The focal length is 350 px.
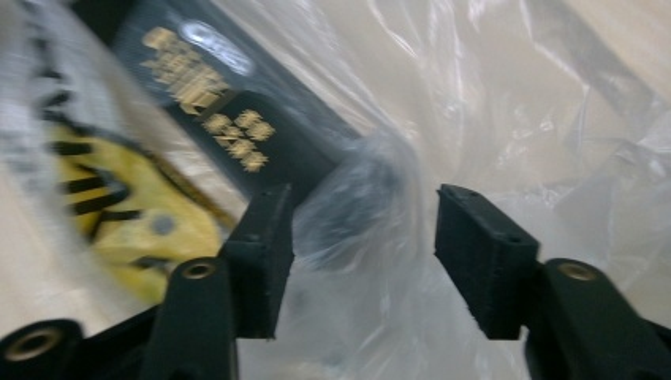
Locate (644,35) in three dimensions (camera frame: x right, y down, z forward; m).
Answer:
(0.186, -0.093, 0.206)

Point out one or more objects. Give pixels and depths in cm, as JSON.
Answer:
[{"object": "packet", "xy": [230, 103], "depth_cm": 15.2}]

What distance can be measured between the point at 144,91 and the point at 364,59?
12.3cm

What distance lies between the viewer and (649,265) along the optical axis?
6.75 inches

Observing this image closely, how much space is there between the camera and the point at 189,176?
179mm

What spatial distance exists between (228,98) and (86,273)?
130 millimetres

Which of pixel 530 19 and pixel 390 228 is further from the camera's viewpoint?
pixel 530 19

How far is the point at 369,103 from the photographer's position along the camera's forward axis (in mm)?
202

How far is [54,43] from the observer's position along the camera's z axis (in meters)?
0.177

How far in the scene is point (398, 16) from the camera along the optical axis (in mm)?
217

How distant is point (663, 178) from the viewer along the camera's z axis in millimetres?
183

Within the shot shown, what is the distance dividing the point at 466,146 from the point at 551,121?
0.052m

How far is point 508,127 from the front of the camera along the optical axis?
195 mm

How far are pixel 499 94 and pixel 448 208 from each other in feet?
0.456

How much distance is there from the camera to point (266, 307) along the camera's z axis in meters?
0.073

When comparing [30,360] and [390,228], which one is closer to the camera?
[30,360]

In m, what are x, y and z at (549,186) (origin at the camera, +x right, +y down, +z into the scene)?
(0.116, -0.002, 0.185)
